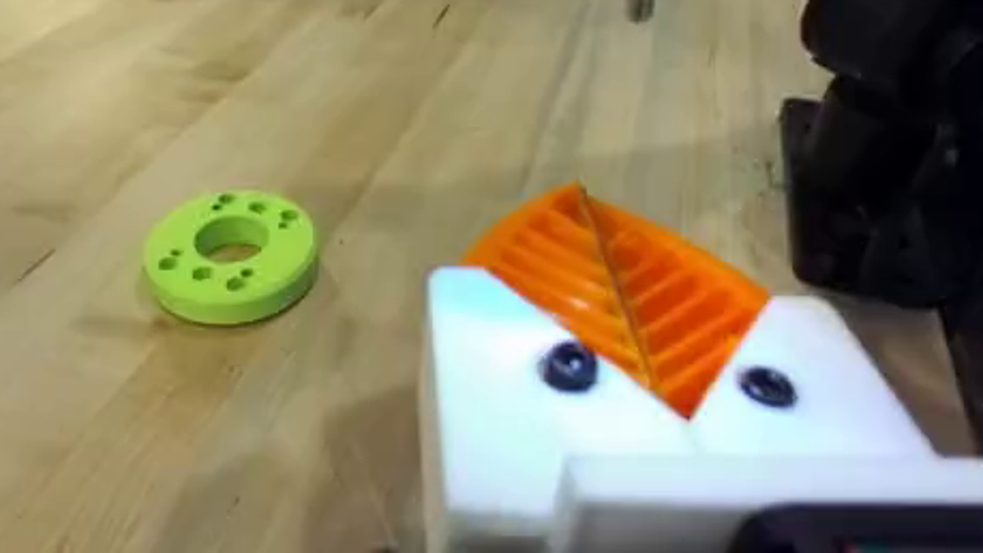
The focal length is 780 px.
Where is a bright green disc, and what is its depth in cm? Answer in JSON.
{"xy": [219, 292], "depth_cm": 37.1}
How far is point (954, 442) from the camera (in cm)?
33.9
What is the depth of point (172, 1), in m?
0.70
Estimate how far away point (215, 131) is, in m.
0.52
